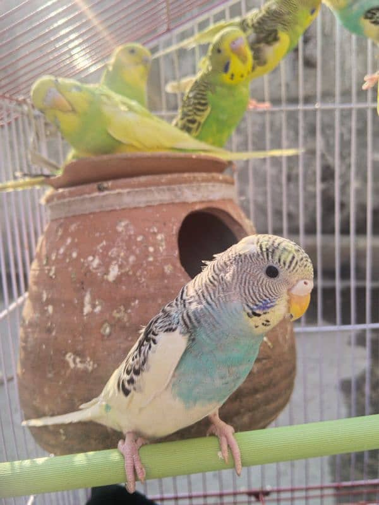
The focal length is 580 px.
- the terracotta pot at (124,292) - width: 18.1cm
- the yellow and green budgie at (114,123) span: 16.9cm
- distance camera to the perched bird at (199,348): 26.4cm
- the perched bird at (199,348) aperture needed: 4.9cm
